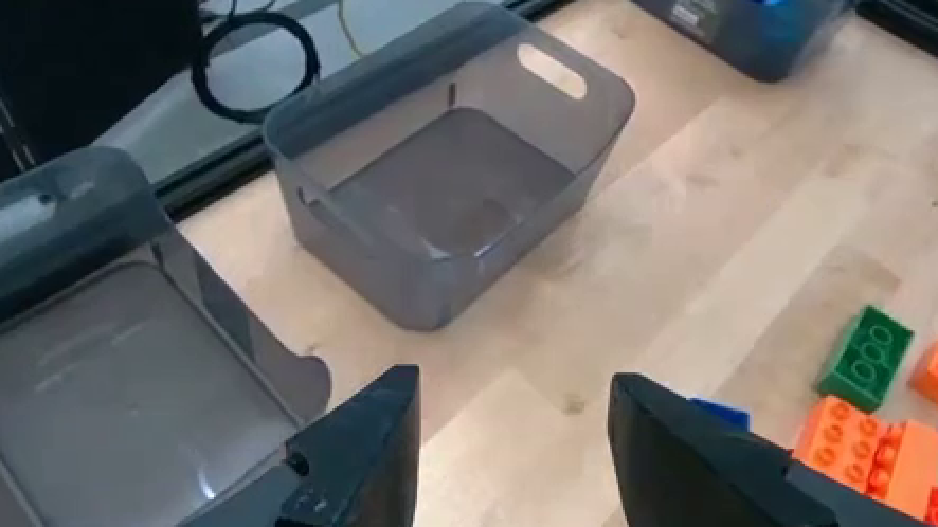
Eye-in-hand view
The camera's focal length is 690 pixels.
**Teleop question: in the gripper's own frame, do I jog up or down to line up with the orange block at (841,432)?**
Down.

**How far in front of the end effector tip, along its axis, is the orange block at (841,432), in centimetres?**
About 22.0 cm.

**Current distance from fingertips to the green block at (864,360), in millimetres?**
About 372 mm.

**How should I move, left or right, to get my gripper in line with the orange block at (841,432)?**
Right.

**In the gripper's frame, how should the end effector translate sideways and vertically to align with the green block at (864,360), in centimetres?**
23.0 cm to the right / 11.7 cm down.

